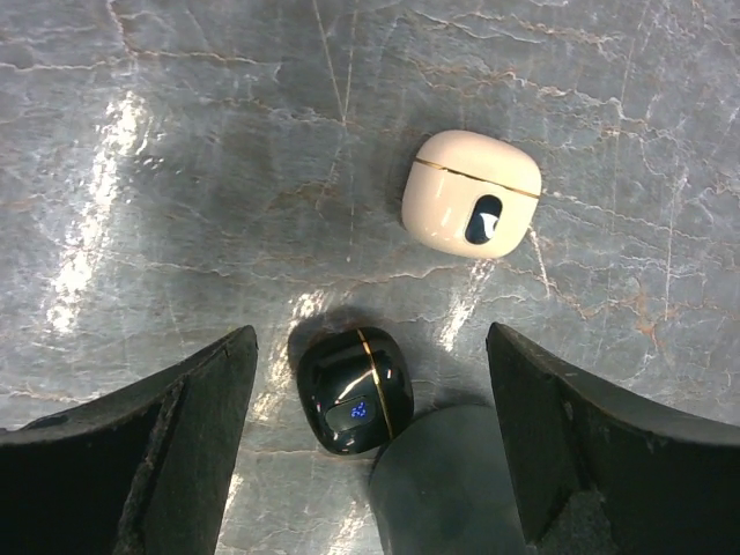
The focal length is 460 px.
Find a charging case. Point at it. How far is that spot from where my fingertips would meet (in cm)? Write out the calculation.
Where the fingertips would meet: pixel (371, 336), depth: about 14.9 cm
Charging case: pixel (474, 187), depth: about 15.9 cm
Ahead = object depth - fingertip depth = 15.9 - 14.9 = 1.0 cm
Right of the fingertips: about 3.6 cm
Down from the fingertips: about -5.1 cm
Total distance = sqrt(ahead^2 + right^2 + down^2) = sqrt(1.0^2 + 3.6^2 + (-5.1)^2) = 6.3 cm
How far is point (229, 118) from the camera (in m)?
0.149
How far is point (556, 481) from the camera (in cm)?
9.3
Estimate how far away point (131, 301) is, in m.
0.158
